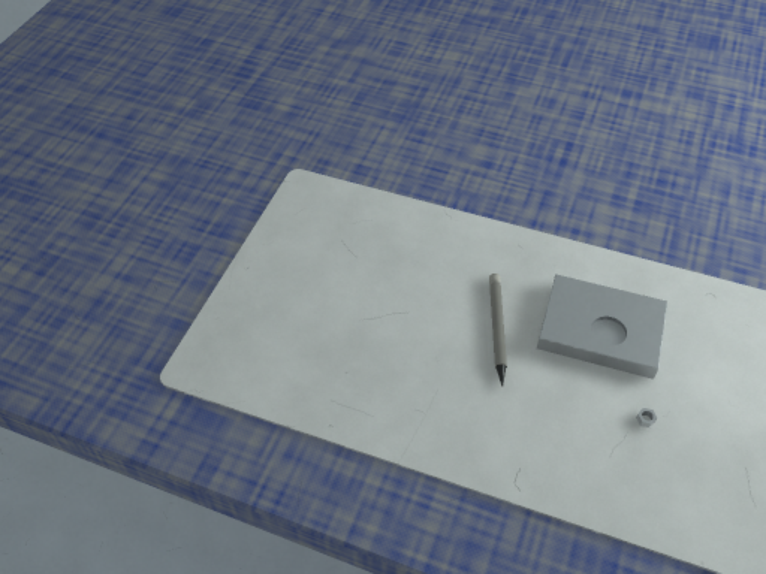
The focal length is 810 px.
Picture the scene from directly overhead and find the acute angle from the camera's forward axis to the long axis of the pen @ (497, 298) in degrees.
2

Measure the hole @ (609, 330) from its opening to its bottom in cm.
0.3

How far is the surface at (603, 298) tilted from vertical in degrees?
90

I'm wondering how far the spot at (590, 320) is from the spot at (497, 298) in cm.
5.9

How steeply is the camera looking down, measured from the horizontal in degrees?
51

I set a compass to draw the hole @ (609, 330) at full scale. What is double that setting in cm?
2.2

